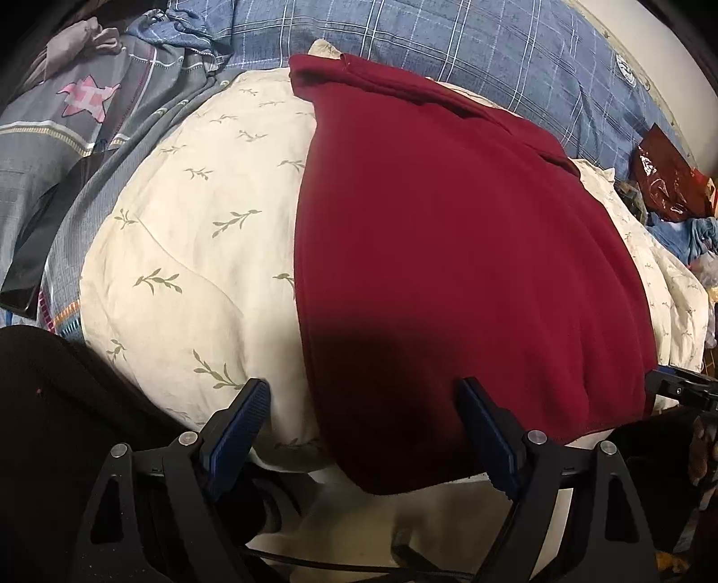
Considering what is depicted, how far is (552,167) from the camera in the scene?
0.231 m

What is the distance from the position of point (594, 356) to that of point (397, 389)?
0.137m

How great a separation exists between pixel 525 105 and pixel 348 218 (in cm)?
54.9

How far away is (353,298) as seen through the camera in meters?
0.116

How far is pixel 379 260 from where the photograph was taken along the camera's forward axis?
0.409 ft

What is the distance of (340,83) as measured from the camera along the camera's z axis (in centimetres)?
20.9

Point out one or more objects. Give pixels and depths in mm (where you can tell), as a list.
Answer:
- cream leaf-print quilt [189, 251]: 110 mm
- red plastic bag [669, 189]
- grey star-print cloth [81, 117]
- blue plaid blanket [449, 45]
- dark red garment [449, 251]: 134 mm

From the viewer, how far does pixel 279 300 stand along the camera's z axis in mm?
113

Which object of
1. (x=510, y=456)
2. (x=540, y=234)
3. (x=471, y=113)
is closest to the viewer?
(x=510, y=456)

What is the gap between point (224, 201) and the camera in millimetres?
126

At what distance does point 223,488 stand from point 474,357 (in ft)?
0.365

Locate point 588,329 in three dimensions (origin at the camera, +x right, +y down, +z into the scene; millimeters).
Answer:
(147, 16, 135)

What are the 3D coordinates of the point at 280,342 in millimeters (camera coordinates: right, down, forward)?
(-33, 15, 107)

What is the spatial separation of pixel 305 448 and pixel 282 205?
0.384 ft

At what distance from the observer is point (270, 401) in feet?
0.332

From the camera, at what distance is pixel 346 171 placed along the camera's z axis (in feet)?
0.479

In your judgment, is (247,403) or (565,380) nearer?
(247,403)

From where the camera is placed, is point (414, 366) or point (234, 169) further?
point (234, 169)
